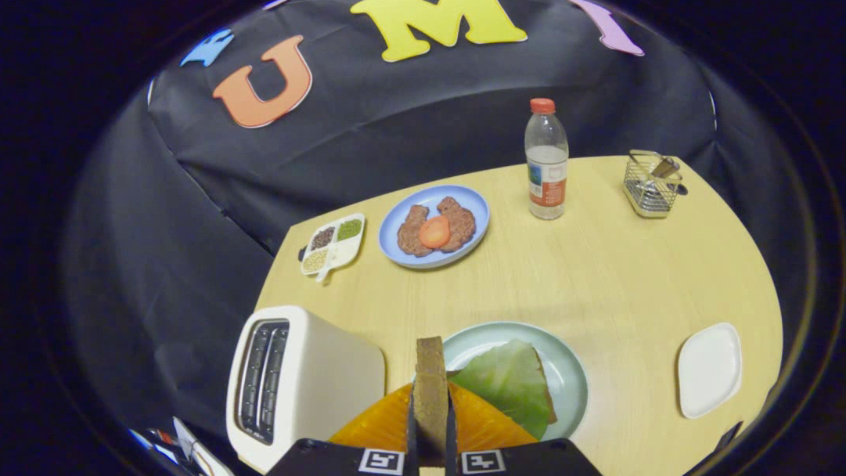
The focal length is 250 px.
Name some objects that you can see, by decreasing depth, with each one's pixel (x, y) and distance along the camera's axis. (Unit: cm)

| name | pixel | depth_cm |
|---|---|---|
| white divided tray | [336, 253] | 48.3 |
| blue plate | [469, 198] | 46.1 |
| brown meat patty | [408, 241] | 43.8 |
| brown meat patty | [462, 221] | 42.7 |
| red tomato slice | [435, 232] | 41.9 |
| plastic bottle | [545, 142] | 26.9 |
| green lettuce leaf | [509, 376] | 23.6 |
| light green plate | [567, 384] | 22.8 |
| white toaster | [294, 375] | 16.5 |

